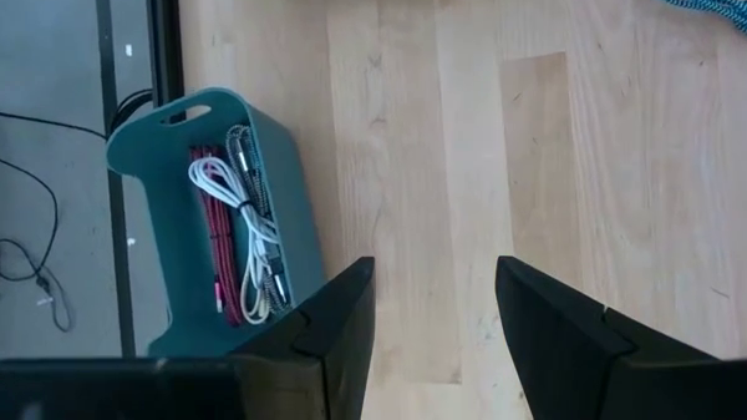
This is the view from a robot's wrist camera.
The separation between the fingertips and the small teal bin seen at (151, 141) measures 12.8 in.
